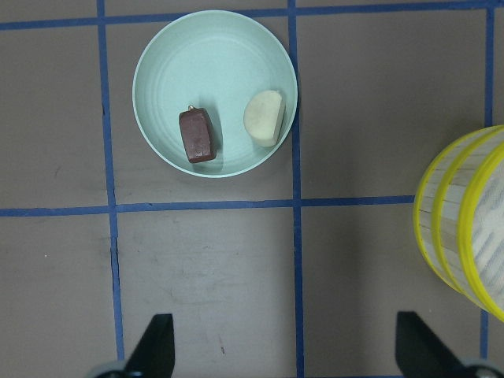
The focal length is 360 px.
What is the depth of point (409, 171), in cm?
46.3
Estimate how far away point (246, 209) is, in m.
0.474
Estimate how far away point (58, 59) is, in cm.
46.9
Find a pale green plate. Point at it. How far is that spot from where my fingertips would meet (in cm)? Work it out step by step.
Where the fingertips would meet: pixel (282, 320), depth ≈ 16.0 cm
Pale green plate: pixel (214, 58), depth ≈ 46.0 cm
Ahead = object depth - fingertip depth = 46.0 - 16.0 = 30.0 cm
Right of the fingertips ≈ -6.3 cm
Down from the fingertips ≈ -22.2 cm
Straight-line distance = √(ahead² + right² + down²) = √(30.0² + (-6.3)² + (-22.2)²) = 37.8 cm
